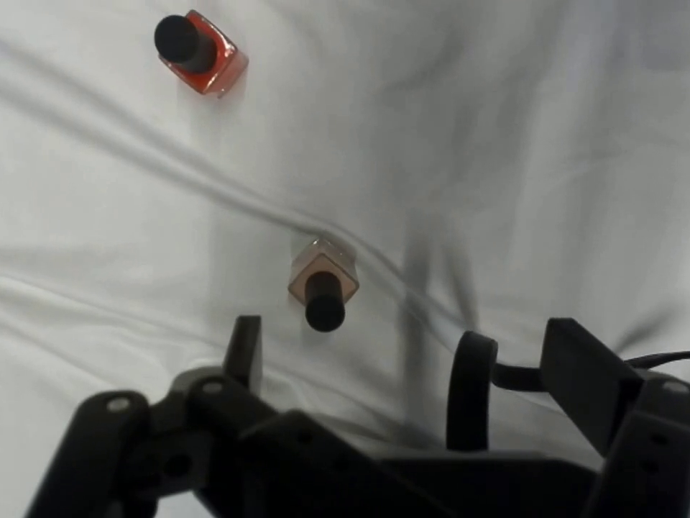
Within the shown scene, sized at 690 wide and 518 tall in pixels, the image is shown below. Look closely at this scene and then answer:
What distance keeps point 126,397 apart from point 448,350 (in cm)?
23.3

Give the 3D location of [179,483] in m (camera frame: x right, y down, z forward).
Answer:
(-0.036, 0.049, 0.112)

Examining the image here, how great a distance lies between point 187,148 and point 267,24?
0.252 feet

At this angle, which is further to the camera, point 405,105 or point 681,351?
point 681,351

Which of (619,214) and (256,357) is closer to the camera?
(256,357)

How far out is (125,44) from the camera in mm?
267

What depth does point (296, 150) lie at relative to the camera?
28.5cm

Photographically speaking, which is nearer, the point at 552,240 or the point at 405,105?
the point at 405,105

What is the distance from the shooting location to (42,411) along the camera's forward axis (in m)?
0.306

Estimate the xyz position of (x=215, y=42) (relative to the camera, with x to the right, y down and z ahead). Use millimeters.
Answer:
(-55, -91, 218)

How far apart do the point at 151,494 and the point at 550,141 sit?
0.260 meters

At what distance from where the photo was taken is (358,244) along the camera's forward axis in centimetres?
29.9

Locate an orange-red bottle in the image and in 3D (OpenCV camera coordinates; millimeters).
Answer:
(205, 62), at (-57, -81, 213)

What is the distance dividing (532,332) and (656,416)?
8.58 inches

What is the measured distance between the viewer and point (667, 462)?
90mm

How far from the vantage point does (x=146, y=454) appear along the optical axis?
10.5 centimetres

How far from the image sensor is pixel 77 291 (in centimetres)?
29.6

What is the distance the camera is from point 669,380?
123mm
